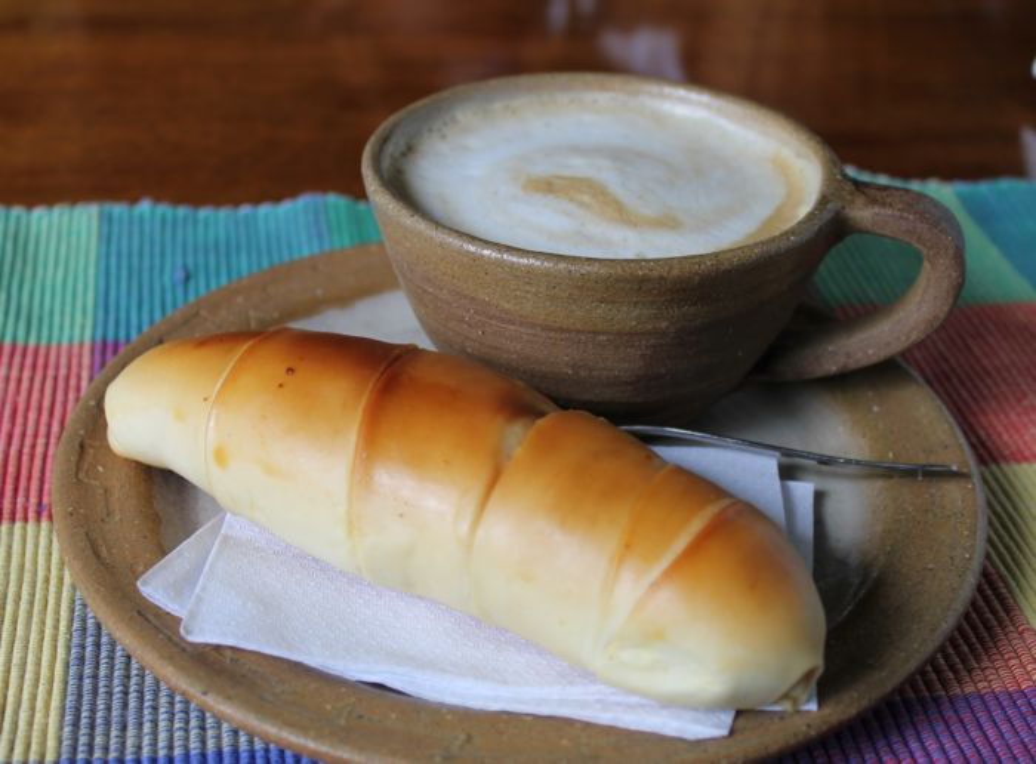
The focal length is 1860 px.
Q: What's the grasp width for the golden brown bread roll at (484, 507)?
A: 4.6 cm.
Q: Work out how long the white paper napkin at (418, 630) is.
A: 13.7 cm.
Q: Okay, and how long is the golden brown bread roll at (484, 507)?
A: 15.2 cm.
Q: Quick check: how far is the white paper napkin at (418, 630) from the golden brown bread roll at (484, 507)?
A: 3.3 cm.
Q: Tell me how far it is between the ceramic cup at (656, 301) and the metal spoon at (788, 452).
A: 5.7 cm.
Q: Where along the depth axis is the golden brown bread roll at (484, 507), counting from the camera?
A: 37.8 cm.
